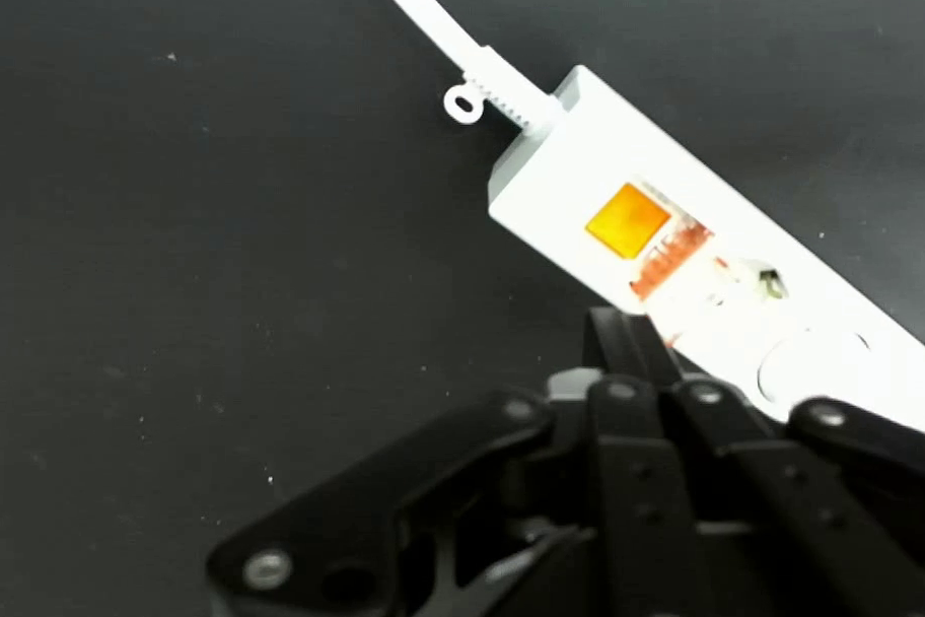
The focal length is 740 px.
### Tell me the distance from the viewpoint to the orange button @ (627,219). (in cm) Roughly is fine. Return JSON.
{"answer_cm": 24}

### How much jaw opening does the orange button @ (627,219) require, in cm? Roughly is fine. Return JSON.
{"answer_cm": 2}

